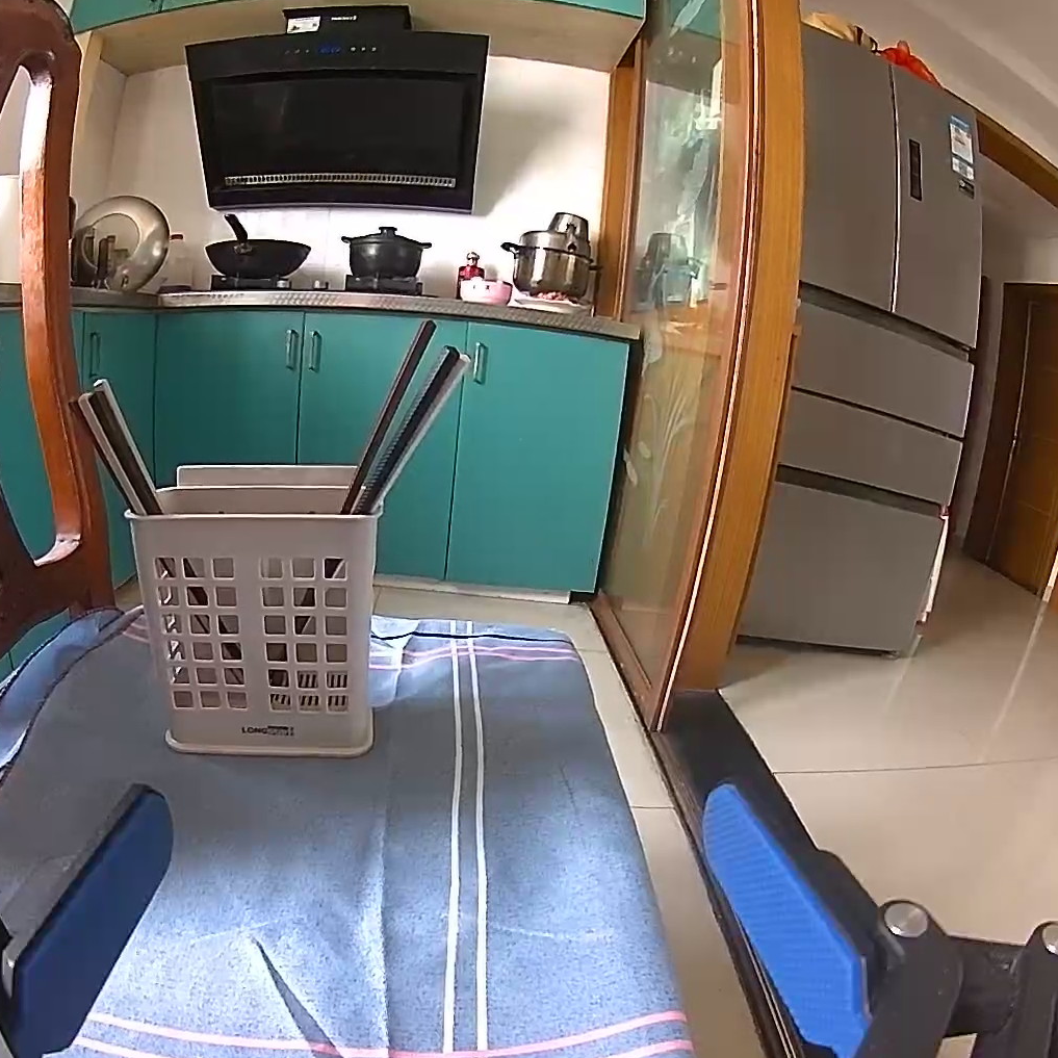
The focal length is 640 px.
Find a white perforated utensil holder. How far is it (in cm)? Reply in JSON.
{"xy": [257, 575], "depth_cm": 33.8}
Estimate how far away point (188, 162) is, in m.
1.699
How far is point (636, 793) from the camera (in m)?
1.063
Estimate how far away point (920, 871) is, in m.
0.865
